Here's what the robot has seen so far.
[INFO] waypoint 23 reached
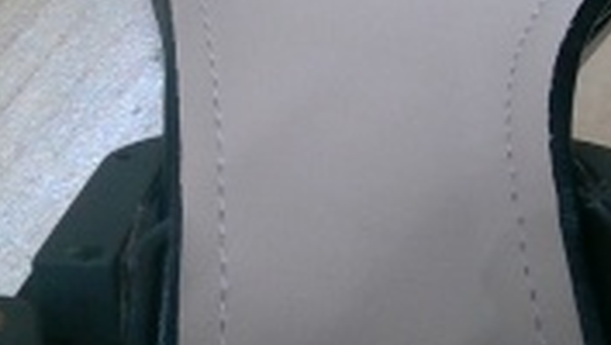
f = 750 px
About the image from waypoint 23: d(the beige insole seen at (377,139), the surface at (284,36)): 0.018 metres
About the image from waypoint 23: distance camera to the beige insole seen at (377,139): 0.088 metres
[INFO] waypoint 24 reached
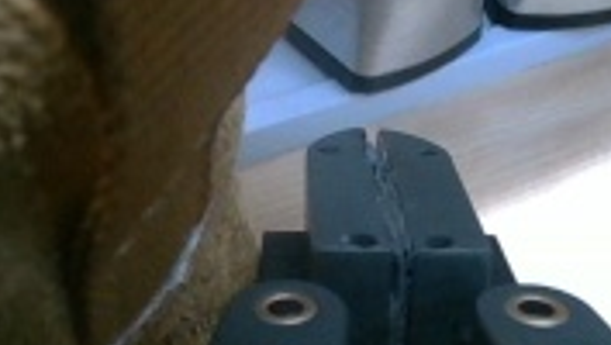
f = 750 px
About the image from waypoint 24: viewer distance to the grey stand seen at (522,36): 0.227 metres
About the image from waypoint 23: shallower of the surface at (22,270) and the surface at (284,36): the surface at (284,36)
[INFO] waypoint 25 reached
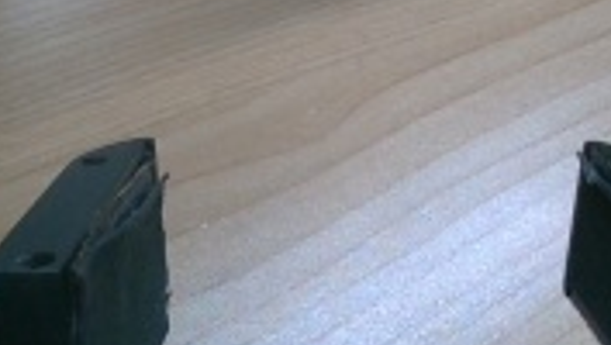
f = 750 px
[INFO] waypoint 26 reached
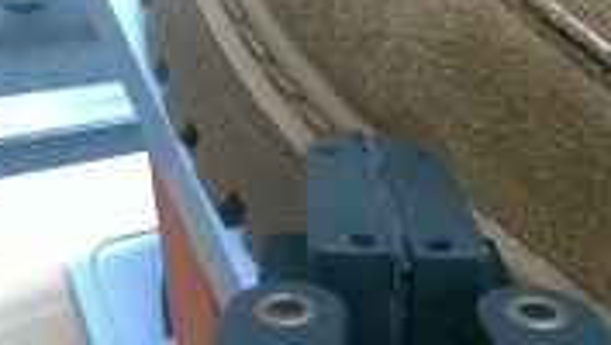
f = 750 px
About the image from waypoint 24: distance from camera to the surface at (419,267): 0.085 metres
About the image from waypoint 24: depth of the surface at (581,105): 0.226 metres
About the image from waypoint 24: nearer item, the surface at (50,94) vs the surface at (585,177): the surface at (50,94)
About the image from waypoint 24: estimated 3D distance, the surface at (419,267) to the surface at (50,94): 0.047 metres
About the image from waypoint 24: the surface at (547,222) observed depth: 0.197 metres
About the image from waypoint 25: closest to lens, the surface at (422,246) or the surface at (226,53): the surface at (422,246)
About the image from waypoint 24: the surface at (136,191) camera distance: 0.066 metres
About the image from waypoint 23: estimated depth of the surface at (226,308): 0.081 metres
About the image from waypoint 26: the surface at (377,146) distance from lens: 0.112 metres
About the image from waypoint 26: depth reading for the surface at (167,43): 0.152 metres
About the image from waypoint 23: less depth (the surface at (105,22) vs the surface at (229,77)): the surface at (229,77)
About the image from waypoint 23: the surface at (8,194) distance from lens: 0.116 metres
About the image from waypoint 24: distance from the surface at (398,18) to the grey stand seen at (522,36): 0.055 metres
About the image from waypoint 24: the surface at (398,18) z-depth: 0.192 metres
